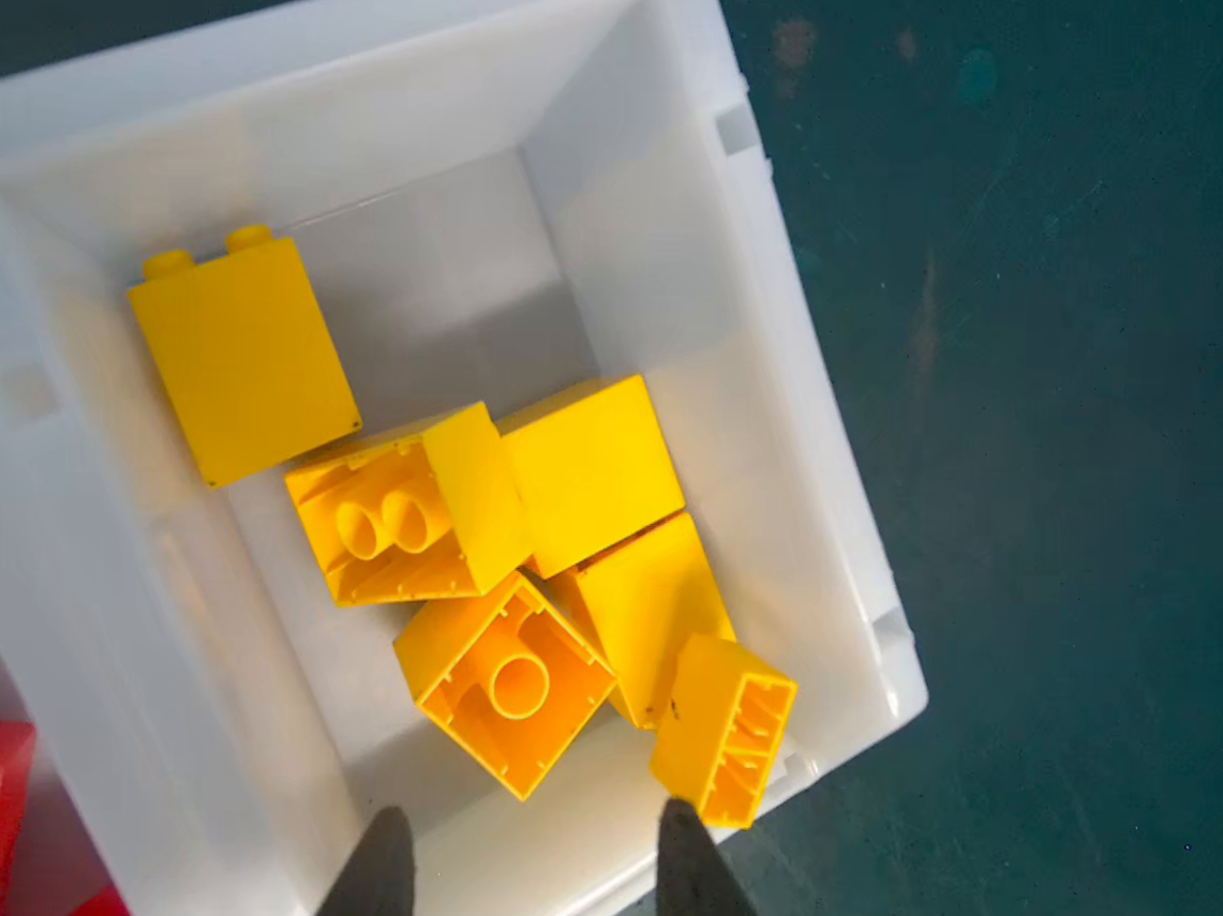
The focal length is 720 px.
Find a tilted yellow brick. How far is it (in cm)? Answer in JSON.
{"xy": [726, 732], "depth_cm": 15.4}
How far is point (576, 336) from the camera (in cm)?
19.1
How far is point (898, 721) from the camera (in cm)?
13.4
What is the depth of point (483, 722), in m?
0.15
